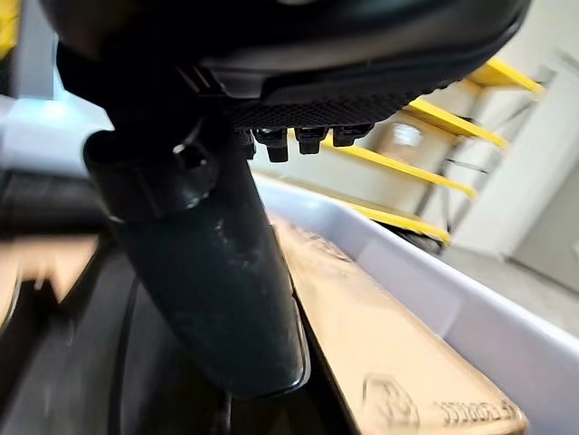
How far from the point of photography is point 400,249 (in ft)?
0.71

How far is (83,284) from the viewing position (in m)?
0.18

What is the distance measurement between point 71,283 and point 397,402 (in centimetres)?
19.5

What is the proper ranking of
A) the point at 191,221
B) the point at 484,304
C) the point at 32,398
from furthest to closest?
the point at 484,304
the point at 32,398
the point at 191,221

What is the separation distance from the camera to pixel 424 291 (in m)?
0.19

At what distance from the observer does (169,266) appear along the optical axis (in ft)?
0.20

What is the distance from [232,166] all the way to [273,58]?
0.071 feet

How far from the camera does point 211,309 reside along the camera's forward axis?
0.218ft

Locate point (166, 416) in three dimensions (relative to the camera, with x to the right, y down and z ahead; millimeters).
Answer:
(-57, 90, 127)

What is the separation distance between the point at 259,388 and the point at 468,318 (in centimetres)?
14.3

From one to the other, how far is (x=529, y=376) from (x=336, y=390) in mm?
110

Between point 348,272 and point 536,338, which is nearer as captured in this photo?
point 536,338

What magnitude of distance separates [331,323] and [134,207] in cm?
11.1

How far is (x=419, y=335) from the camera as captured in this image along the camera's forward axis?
153 mm

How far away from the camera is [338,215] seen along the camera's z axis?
0.33m

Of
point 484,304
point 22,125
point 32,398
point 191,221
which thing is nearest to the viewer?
point 191,221

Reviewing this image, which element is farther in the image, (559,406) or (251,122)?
(559,406)

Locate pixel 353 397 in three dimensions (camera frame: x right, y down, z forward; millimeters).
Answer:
(24, 63, 100)

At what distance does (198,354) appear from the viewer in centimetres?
7.5

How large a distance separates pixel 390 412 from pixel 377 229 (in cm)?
17.1

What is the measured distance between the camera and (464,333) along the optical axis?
163 millimetres

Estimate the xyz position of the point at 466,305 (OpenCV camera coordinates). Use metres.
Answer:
(0.110, 0.050, 0.167)

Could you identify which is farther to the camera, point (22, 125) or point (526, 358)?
point (22, 125)
